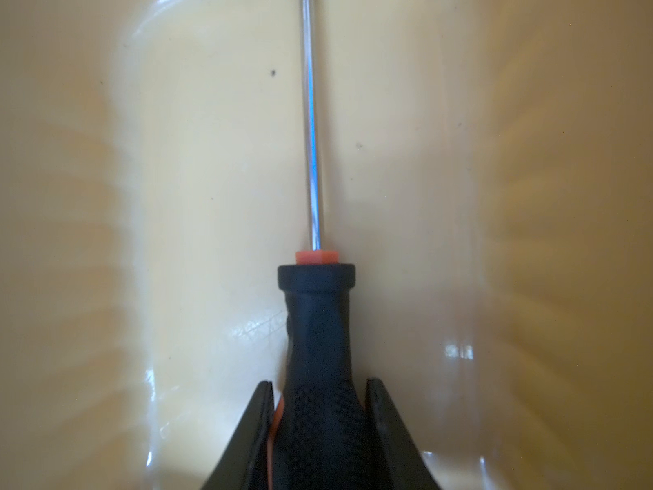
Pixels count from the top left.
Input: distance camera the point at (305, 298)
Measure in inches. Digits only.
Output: 3.3
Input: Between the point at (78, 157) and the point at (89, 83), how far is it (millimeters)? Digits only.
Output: 28
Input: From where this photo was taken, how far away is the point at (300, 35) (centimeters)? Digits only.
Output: 10.2
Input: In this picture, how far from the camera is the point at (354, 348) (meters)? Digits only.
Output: 0.104
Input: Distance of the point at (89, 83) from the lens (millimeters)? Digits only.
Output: 104
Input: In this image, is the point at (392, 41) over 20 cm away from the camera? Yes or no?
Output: No.
